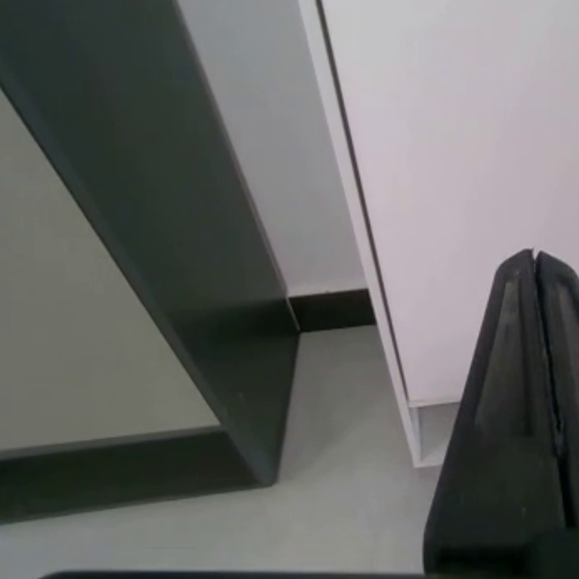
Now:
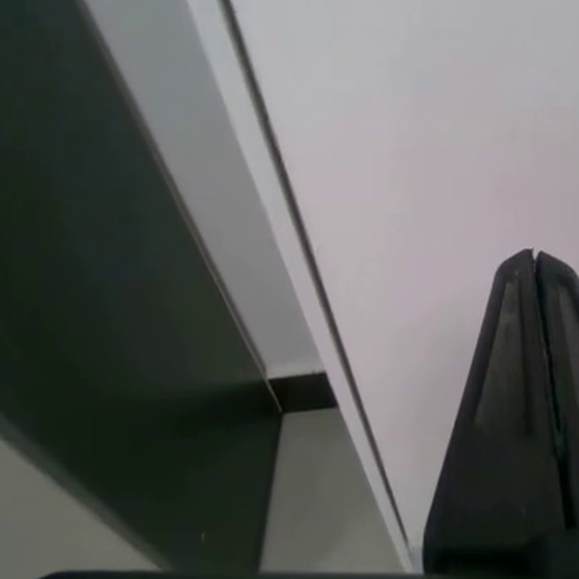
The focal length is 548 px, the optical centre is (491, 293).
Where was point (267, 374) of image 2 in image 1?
[288, 293]
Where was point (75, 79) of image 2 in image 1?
[152, 16]
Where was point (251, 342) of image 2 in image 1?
[274, 264]
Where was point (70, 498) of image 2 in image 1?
[152, 329]
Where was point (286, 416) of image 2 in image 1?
[302, 335]
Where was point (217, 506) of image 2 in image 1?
[251, 383]
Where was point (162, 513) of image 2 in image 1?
[213, 367]
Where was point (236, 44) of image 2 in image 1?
out of view
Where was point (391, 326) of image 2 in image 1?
[398, 178]
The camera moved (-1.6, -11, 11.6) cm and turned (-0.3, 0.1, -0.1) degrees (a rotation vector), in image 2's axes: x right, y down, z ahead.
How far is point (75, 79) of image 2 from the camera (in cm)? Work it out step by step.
In image 1: (152, 16)
Lens distortion: too large to triangulate
Depth by eye ≈ 40.6 cm
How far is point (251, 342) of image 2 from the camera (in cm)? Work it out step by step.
In image 1: (274, 264)
Lens distortion: small
With the camera's turn undone = (274, 264) rotated by (0.3, -0.1, 0.1) degrees = (273, 261)
Disparity in y = 261 - 342 = -81 px
Pixels from centre = 261 - 293 = -32 px
Depth = (focal length * move down - pixels from centre * move ahead) / disparity = (548 * (-11) - (-32) * 11.6) / (-81) = (-6028 - (-371.2)) / (-81) = -5656.8 / (-81) = 69.8 cm
